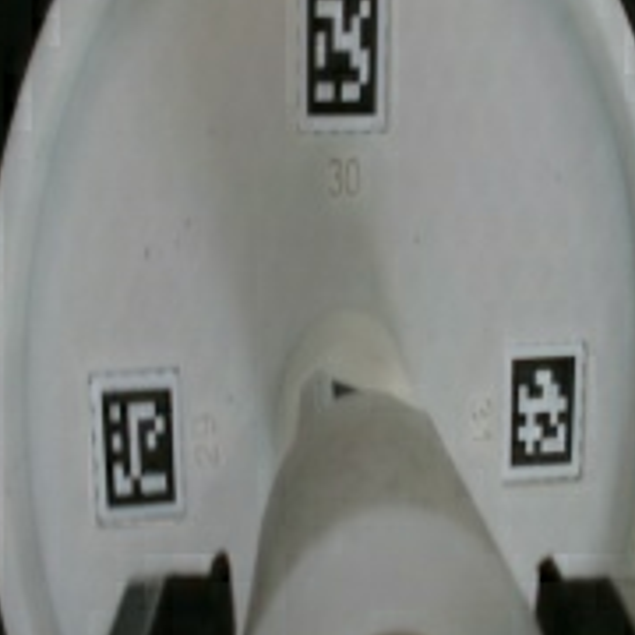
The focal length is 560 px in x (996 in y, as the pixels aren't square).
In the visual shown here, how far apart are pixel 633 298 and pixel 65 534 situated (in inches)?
7.00

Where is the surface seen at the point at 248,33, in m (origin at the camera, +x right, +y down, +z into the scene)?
(-0.019, -0.045, 0.157)

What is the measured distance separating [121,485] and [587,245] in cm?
14.7

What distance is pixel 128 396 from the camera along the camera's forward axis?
0.553 feet

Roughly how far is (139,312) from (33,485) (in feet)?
0.141

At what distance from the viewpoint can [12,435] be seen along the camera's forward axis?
16.2 centimetres

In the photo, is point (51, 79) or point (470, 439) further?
point (470, 439)

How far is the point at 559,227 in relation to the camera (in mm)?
166

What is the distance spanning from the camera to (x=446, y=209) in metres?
0.164

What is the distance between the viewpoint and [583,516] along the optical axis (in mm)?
176

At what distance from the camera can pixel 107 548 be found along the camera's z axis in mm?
174

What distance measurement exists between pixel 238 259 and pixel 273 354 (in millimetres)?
19

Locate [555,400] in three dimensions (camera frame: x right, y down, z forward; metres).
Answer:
(0.075, 0.015, 0.172)

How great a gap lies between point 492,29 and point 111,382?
12.5 centimetres

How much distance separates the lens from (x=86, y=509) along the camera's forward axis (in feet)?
0.565

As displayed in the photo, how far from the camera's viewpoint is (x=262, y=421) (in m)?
0.170

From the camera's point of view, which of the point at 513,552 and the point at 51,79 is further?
the point at 513,552

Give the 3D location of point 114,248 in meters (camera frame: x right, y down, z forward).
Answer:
(-0.058, -0.011, 0.163)

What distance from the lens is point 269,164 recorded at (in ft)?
0.530

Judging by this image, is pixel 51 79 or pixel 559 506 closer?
pixel 51 79
